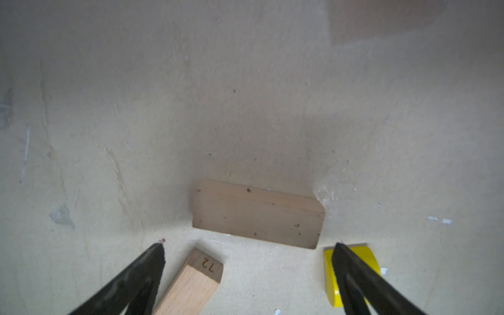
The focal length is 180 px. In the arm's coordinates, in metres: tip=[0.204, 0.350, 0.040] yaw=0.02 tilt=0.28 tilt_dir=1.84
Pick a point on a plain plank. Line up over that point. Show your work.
Plain plank: at (257, 214)
Where the gripper would land: (248, 240)
Error right in the picture: about 0.005 m
Error up in the picture: about 0.017 m
Picture right, in the arm's axes = (cos(yaw), sin(yaw)) = (cos(0.02), sin(0.02)) = (1.000, 0.020)
Picture up, in the arm's axes = (-sin(yaw), cos(yaw)) = (-0.020, 1.000)
Move = error right * picture right + error up * picture up = 0.005 * (1.000, 0.020) + 0.017 * (-0.020, 1.000) = (0.005, 0.017) m
Target = tip + move = (0.204, 0.350) + (0.005, 0.017) = (0.209, 0.367) m
Length of the move = sqrt(0.005^2 + 0.017^2) = 0.018 m
Lined up already (within 0.02 m)? 0.018 < 0.02, so yes
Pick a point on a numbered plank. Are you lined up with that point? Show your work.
Numbered plank: at (191, 286)
Where the gripper would land: (248, 240)
Error right in the picture: about -0.038 m
Error up in the picture: about -0.032 m
Picture right, in the arm's axes = (cos(yaw), sin(yaw)) = (cos(0.02), sin(0.02)) = (1.000, 0.020)
Picture up, in the arm's axes = (-sin(yaw), cos(yaw)) = (-0.020, 1.000)
Move = error right * picture right + error up * picture up = -0.038 * (1.000, 0.020) + (-0.032) * (-0.020, 1.000) = (-0.037, -0.033) m
Target = tip + move = (0.204, 0.350) + (-0.037, -0.033) = (0.167, 0.317) m
Length of the move = sqrt((-0.037)^2 + (-0.033)^2) = 0.050 m
Lined up (within 0.02 m)? 0.050 >= 0.02, so no
